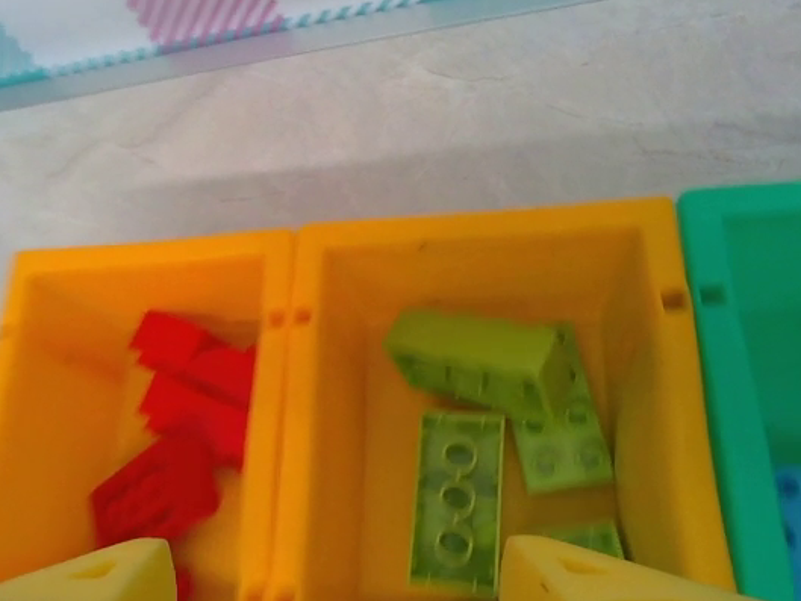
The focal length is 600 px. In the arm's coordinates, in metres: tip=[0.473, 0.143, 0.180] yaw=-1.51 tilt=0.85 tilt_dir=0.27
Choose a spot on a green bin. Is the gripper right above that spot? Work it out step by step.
Green bin: at (716, 371)
Where the gripper would land: (424, 570)
Offset right in the image ≈ 0.088 m
Offset up in the image ≈ 0.049 m
Image right, in the arm's axes = (cos(yaw), sin(yaw)) = (cos(-1.51), sin(-1.51)) = (0.061, -0.998)
Image up, in the arm's axes = (-sin(yaw), cos(yaw)) = (0.998, 0.061)
Move = offset right * image right + offset up * image up = 0.088 * (0.061, -0.998) + 0.049 * (0.998, 0.061) = (0.054, -0.085) m
Target = tip + move = (0.473, 0.143) + (0.054, -0.085) = (0.527, 0.058) m
Distance to move = sqrt(0.054^2 + (-0.085)^2) = 0.101 m
Lined up (within 0.02 m)? 0.101 >= 0.02, so no
